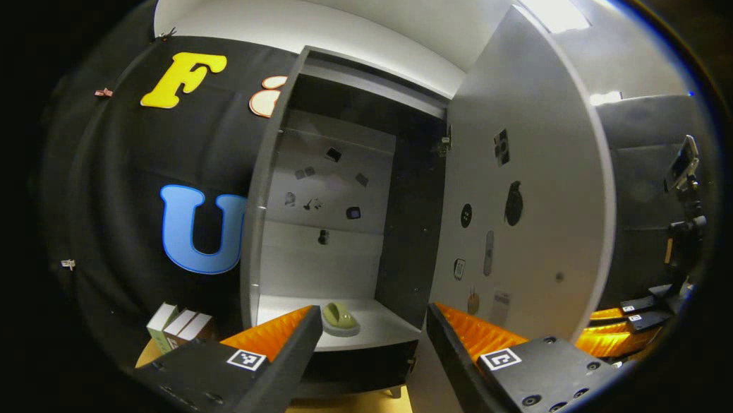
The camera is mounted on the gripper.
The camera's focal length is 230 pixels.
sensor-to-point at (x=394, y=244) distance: 628mm.
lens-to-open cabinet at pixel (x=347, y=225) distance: 658mm.
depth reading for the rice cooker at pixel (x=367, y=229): Not visible.
